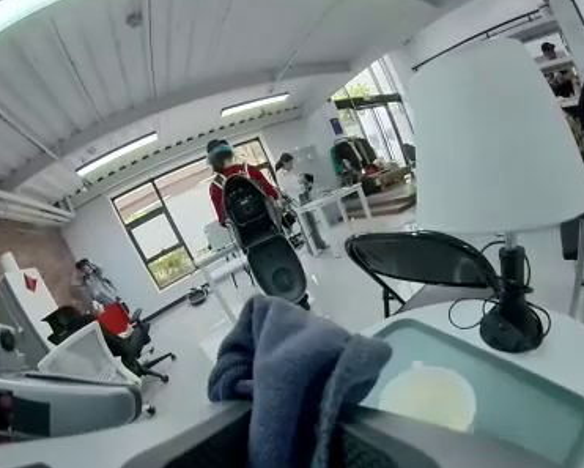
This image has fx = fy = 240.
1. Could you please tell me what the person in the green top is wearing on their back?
A black backpack, but the top is red.
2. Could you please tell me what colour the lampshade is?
White.
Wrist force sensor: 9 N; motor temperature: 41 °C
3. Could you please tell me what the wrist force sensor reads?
The wrist force sensor reads 9 N.
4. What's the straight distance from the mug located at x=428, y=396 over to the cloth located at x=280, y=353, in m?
0.17 metres
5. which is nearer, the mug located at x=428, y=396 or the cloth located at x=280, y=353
the cloth
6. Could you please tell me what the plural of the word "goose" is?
The plural of "goose" is "geese".
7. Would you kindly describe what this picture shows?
A bright, open room with several people, tables and chairs, seen past a bluish cloth, a lamp and a tray in the foreground.
